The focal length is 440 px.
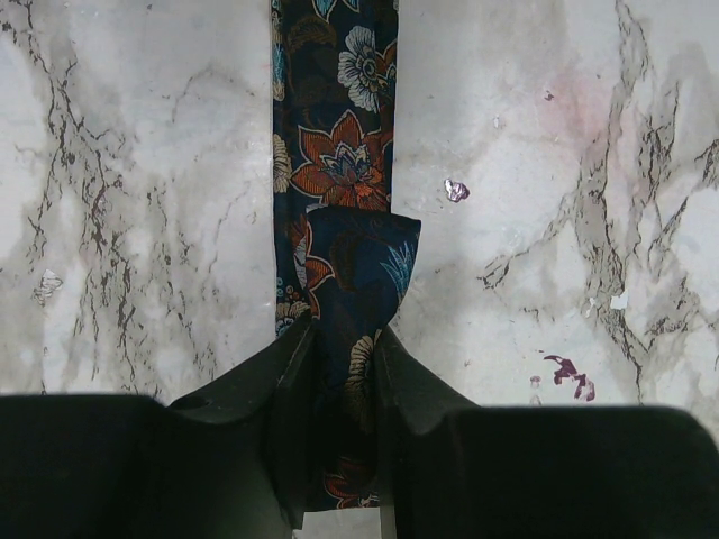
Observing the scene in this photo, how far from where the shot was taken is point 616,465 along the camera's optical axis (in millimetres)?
31

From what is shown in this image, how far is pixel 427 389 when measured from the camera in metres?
0.084

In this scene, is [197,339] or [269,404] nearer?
[269,404]

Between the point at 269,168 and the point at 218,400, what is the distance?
9.4 centimetres

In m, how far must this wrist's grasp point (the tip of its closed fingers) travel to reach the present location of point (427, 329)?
0.031

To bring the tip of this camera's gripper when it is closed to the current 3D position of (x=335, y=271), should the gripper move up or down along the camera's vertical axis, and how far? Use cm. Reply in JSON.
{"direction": "up", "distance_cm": 2.0}

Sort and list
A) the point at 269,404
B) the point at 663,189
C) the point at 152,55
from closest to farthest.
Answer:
the point at 269,404, the point at 152,55, the point at 663,189

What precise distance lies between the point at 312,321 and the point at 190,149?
0.244 ft

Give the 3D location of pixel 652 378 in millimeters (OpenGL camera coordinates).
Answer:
(112, -40, -169)

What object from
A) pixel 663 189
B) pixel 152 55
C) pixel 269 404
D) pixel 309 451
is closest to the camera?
pixel 269 404

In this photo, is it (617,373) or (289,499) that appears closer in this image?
(289,499)

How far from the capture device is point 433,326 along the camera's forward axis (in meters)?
0.158

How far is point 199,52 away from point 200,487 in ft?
0.459

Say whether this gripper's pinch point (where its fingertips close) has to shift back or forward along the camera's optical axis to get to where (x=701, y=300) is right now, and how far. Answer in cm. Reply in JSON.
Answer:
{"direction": "forward", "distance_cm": 2.1}

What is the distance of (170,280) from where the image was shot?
14.7 cm

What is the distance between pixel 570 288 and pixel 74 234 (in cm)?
17.4

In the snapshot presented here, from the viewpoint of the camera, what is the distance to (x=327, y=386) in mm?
118

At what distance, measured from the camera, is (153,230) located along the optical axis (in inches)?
5.76

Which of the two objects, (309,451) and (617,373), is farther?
(617,373)

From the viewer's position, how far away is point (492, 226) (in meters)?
0.159

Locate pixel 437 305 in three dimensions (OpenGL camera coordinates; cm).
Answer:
(2.7, -1.1, -15.8)

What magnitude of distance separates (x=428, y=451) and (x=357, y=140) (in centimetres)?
11.2

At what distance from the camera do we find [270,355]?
0.104 m

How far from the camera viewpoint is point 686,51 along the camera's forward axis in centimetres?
16.6

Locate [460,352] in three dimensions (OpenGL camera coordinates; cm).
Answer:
(3.5, -2.8, -16.0)

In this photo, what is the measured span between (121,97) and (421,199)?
106mm

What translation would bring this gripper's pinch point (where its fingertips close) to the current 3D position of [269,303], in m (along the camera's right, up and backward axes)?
(-0.026, 0.009, -0.002)
